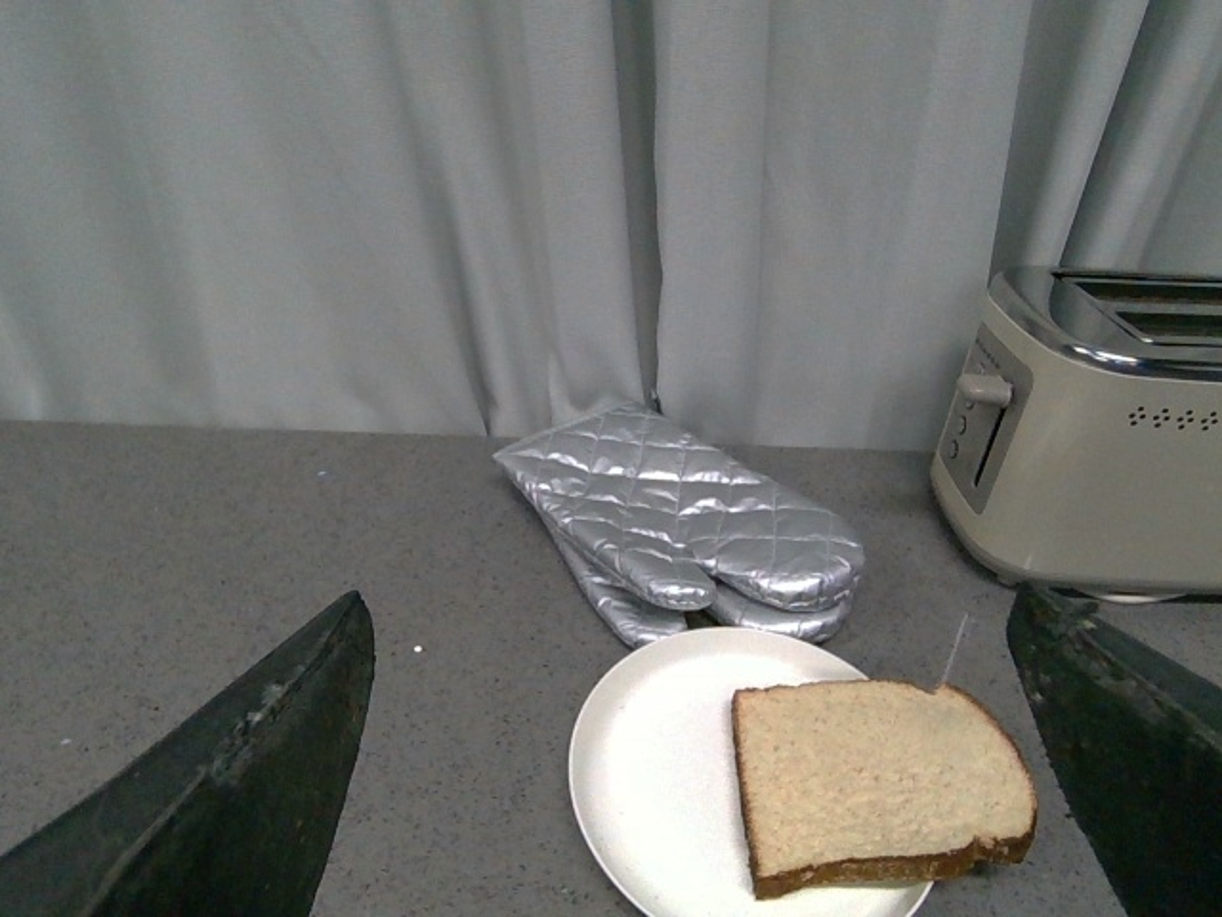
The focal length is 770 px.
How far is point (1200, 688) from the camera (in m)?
0.075
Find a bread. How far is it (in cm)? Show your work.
Position in the image: (879, 780)
Edge pixels: (741, 797), (1024, 763)
Span in pixels = √((1024 - 741)² + (797 - 763)²) = 285 px
True span ≈ 13.8 cm
Depth = focal length · true span / span in pixels = 770 · 13.8 / 285 = 37.3 cm
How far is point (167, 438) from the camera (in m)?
0.675
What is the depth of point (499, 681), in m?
0.450
